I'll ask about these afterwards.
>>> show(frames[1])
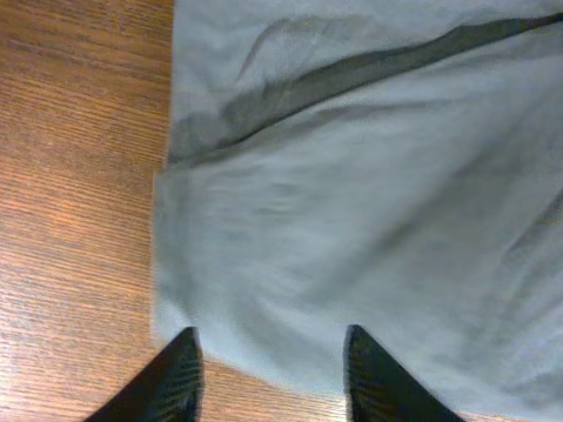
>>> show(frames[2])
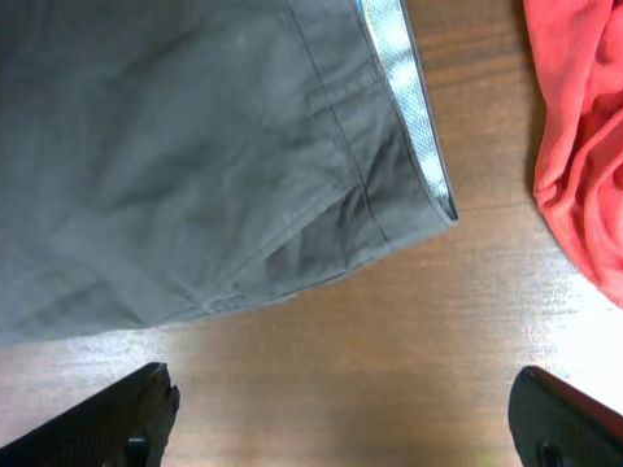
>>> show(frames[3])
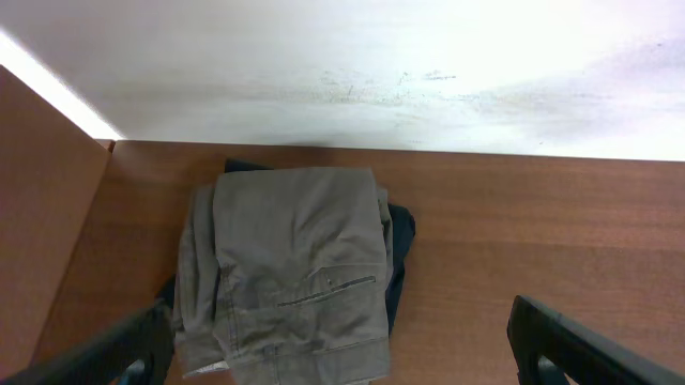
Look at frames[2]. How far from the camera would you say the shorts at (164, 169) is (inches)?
10.9

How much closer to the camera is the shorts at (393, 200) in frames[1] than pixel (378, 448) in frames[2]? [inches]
3.8

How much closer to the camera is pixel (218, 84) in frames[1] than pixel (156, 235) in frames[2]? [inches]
3.4

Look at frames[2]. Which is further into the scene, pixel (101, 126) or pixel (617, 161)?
pixel (101, 126)

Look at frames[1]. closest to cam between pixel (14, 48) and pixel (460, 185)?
pixel (14, 48)

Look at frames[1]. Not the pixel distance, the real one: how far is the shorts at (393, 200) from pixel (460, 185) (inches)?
1.6

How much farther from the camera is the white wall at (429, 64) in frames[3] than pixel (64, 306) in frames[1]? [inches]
8.1

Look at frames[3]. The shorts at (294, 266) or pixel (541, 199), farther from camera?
pixel (541, 199)

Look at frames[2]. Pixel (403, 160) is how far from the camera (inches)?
9.3

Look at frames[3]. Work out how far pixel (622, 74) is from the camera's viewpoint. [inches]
15.6

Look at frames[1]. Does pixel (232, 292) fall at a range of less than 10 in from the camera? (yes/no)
Yes.

